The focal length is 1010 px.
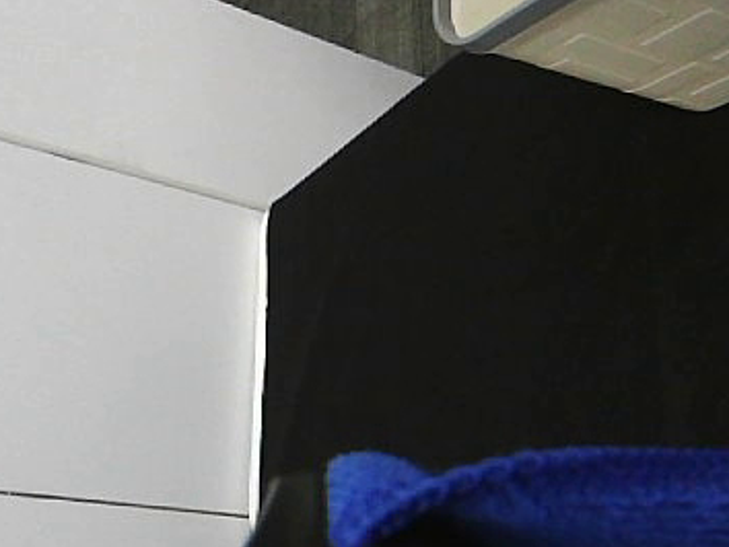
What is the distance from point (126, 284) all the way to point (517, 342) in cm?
58.3

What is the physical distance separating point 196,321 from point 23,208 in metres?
0.251

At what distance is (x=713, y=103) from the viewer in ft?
2.346

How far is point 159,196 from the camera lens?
4.297 ft

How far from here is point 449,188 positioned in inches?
38.20

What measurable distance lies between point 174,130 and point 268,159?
0.473 ft

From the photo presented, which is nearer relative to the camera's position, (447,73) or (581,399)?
(581,399)

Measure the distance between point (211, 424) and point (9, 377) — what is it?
24.8cm

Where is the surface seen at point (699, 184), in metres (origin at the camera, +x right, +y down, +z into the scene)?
(0.230, -0.062, 0.713)

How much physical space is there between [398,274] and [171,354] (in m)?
0.370

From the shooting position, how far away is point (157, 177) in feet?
4.322

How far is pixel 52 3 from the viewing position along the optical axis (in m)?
1.329

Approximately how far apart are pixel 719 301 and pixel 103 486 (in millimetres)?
750

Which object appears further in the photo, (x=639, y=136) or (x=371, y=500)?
(x=639, y=136)

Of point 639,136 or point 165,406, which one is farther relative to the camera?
point 165,406

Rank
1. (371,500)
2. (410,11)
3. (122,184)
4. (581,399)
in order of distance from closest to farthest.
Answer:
(371,500), (581,399), (122,184), (410,11)

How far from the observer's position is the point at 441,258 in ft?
3.151

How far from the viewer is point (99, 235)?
4.088ft

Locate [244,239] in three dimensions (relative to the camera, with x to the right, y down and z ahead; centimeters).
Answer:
(-16.2, -4.6, 135.8)

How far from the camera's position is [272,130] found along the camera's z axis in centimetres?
145.8

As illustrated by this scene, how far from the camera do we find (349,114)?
1559 millimetres

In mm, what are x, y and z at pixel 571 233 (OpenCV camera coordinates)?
(164, -32, 812)

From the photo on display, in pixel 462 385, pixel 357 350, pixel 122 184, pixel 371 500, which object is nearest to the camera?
pixel 371 500
